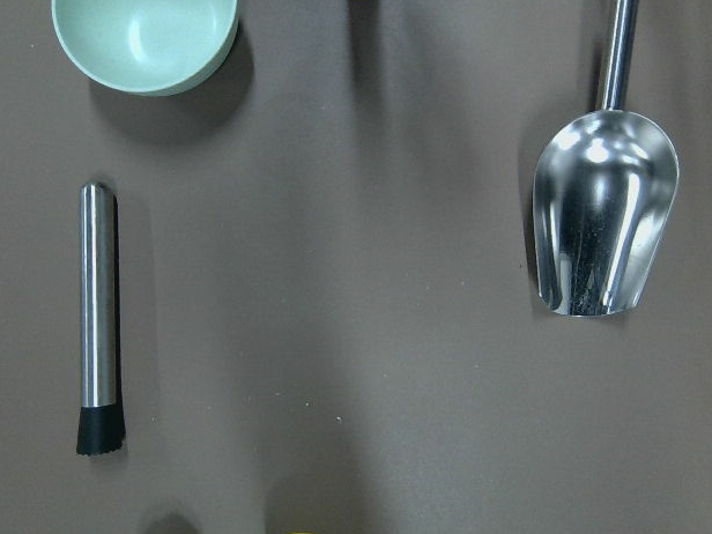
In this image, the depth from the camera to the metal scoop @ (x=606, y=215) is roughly 37.8 cm.
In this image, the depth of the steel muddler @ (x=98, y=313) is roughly 40.7 cm.
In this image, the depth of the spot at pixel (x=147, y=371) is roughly 42.3 cm.
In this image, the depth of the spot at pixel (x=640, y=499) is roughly 40.0 cm.
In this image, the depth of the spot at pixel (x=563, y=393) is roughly 40.6 cm.
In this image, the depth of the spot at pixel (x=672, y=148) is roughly 36.2 cm.
